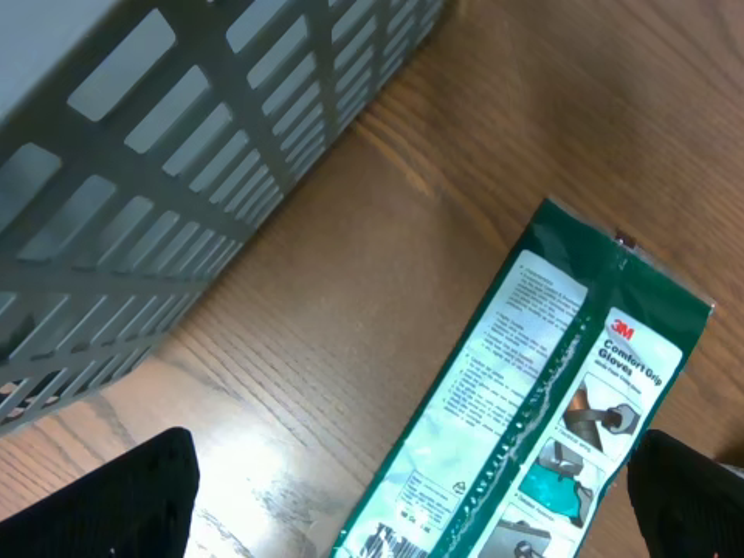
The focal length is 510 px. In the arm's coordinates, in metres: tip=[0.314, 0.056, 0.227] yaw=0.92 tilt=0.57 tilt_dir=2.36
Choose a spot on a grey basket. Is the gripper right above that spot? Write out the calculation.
Grey basket: pixel (87, 216)
Where the gripper would land: (379, 371)
Offset right in the picture ≈ -0.080 m
Offset up in the picture ≈ 0.054 m
Picture right, in the arm's axes = (cos(yaw), sin(yaw)) = (cos(0.92), sin(0.92)) = (0.606, 0.796)
Picture up, in the arm's axes = (-sin(yaw), cos(yaw)) = (-0.796, 0.606)
Move = offset right * picture right + offset up * picture up = -0.080 * (0.606, 0.796) + 0.054 * (-0.796, 0.606) = (-0.091, -0.031) m
Target = tip + move = (0.314, 0.056) + (-0.091, -0.031) = (0.223, 0.025) m
Length of the move = sqrt((-0.091)^2 + (-0.031)^2) = 0.096 m
Lined up (within 0.02 m)? 0.096 >= 0.02, so no
